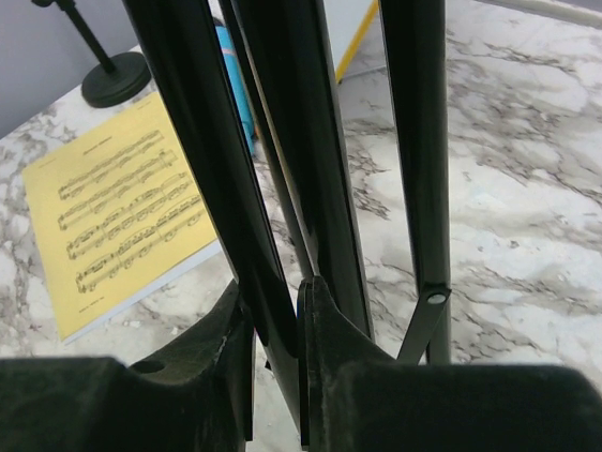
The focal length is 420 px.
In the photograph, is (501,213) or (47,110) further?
(47,110)

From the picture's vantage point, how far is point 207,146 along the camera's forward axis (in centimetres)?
7.8

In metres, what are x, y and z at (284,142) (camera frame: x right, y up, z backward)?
(-0.004, 0.018, -0.090)

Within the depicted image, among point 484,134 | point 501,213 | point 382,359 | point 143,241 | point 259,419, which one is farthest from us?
point 143,241

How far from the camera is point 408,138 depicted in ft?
0.379

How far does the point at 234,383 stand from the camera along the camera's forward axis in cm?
7.8

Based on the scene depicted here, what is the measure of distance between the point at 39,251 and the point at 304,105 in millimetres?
479

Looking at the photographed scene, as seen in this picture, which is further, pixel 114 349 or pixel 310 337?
pixel 114 349

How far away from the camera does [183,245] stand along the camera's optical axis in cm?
41.4

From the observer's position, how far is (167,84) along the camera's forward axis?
7.0 cm

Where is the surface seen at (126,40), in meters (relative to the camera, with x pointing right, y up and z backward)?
(-0.300, 0.321, -0.722)

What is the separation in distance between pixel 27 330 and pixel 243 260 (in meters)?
0.403

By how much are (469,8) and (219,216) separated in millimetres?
564

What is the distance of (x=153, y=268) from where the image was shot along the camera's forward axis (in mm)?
407

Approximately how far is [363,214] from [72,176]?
1.235 ft

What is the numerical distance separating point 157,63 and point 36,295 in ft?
1.457

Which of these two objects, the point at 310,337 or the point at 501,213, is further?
the point at 501,213

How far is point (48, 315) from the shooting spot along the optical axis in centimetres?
40.4

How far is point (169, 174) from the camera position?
0.481m

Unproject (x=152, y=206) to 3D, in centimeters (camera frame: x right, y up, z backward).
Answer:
(-16.1, 2.1, -45.6)

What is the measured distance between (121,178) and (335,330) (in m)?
0.468

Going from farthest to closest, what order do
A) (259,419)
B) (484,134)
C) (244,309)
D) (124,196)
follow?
1. (124,196)
2. (484,134)
3. (259,419)
4. (244,309)

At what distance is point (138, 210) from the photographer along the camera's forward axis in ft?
1.505
